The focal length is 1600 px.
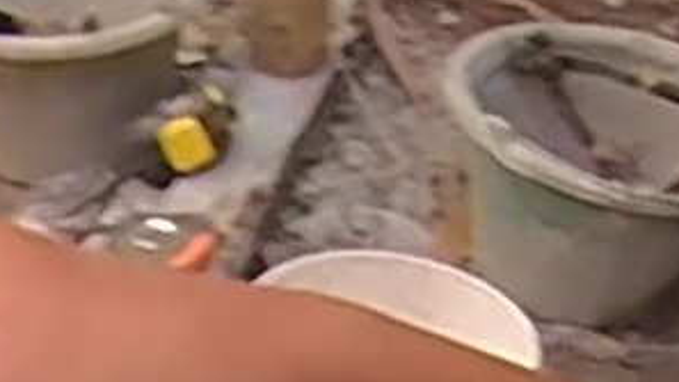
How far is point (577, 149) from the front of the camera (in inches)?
49.88

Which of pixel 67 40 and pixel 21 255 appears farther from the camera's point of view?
pixel 67 40

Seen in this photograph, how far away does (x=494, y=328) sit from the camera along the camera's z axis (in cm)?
98.6

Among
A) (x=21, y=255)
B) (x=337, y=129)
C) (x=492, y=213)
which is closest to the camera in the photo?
(x=21, y=255)

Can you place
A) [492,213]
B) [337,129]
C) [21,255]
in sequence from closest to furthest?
[21,255] < [492,213] < [337,129]

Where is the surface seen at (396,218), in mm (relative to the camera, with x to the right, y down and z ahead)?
(48, 23, 1339)

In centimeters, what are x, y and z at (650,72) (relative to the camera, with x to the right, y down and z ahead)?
(24.6, -9.4, 124.9)

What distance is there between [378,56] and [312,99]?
0.647ft

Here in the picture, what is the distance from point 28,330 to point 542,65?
103.0 centimetres

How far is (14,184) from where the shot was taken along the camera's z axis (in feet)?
4.364

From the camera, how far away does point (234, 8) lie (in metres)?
1.608

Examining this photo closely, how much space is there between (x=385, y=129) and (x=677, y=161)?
0.309 metres

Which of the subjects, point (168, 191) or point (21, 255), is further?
point (168, 191)

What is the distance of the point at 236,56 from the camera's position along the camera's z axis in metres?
1.431

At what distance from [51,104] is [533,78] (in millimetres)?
388

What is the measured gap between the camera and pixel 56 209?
4.102ft

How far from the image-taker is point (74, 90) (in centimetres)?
129.6

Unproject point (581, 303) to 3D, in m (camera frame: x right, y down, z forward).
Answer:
(0.181, 0.084, 1.191)

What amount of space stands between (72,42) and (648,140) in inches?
17.88

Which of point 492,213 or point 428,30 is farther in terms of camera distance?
point 428,30

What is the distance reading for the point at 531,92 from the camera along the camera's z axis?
1.249 meters

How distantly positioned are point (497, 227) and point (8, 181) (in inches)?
16.56

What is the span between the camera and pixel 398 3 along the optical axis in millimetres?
1583
